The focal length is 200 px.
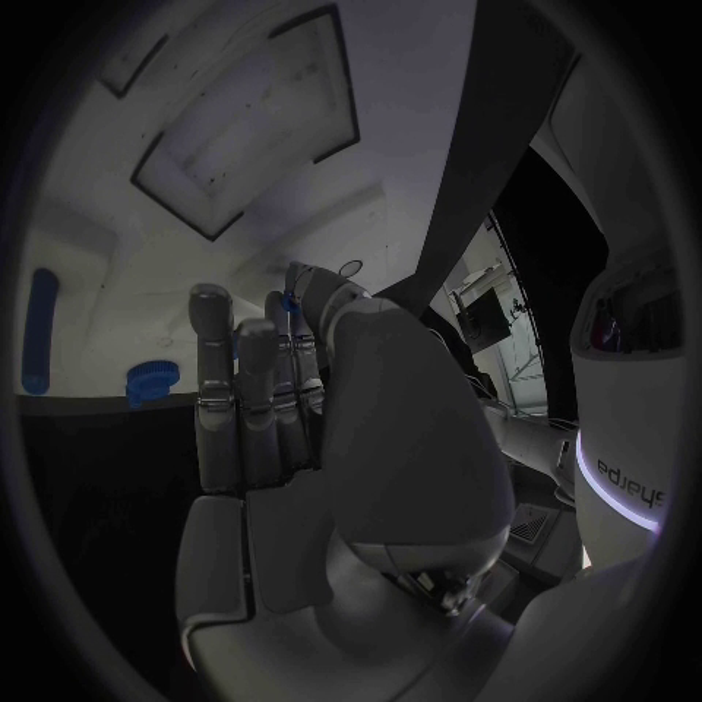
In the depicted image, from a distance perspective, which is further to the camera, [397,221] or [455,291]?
[455,291]

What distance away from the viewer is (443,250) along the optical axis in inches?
8.79

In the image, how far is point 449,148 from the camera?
0.085 metres

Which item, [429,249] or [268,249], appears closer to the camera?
[268,249]

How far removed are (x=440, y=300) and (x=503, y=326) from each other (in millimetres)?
580

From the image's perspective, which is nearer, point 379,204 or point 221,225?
point 221,225

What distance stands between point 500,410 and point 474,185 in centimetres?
50.9

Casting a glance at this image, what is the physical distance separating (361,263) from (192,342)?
6.60 inches

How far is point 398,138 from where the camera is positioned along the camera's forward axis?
0.074 meters

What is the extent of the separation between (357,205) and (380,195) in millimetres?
16

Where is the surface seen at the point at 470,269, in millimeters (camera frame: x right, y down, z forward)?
(907, -470, 1230)

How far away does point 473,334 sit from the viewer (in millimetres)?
1506

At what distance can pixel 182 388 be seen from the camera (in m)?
0.236

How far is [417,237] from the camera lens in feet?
0.558

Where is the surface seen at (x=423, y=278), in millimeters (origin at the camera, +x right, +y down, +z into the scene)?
(120, -89, 286)

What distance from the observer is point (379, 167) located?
8.8cm

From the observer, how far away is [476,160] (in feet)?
0.319
